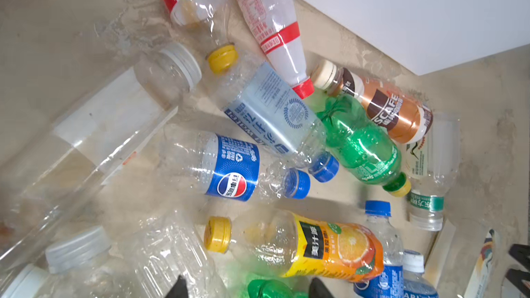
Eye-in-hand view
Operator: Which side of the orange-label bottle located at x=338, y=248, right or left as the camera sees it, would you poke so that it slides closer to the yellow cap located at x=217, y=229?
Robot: Right.
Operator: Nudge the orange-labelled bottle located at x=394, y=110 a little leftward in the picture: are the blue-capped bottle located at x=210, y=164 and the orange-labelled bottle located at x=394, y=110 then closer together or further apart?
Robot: Closer together.
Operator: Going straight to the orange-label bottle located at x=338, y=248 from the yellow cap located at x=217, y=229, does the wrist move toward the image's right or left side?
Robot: Right.
